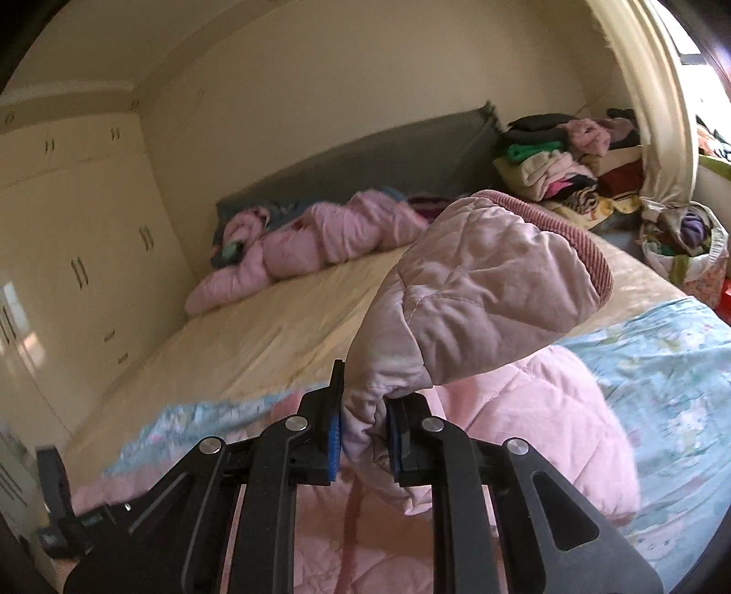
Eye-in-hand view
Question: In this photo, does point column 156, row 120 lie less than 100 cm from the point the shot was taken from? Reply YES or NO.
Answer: NO

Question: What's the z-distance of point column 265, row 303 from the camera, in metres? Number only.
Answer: 1.123

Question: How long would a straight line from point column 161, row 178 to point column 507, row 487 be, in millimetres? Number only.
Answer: 3177

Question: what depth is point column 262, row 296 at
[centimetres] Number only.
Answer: 124.2

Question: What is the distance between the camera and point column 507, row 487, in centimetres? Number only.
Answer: 5.0

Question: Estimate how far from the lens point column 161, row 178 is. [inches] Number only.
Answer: 82.2

